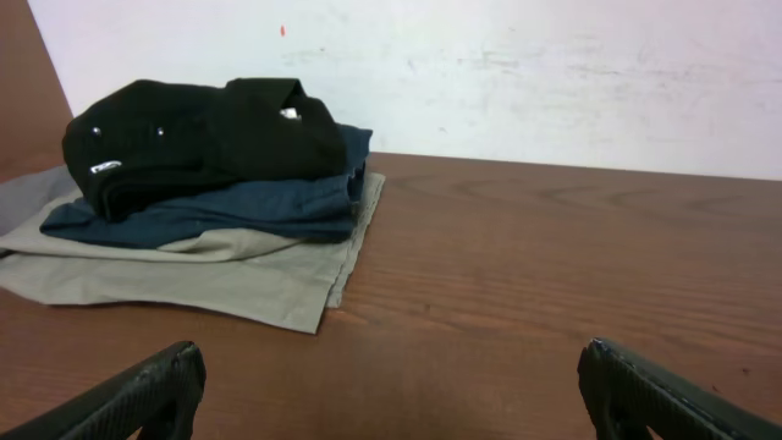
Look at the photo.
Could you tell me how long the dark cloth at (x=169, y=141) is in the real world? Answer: About 239 mm.
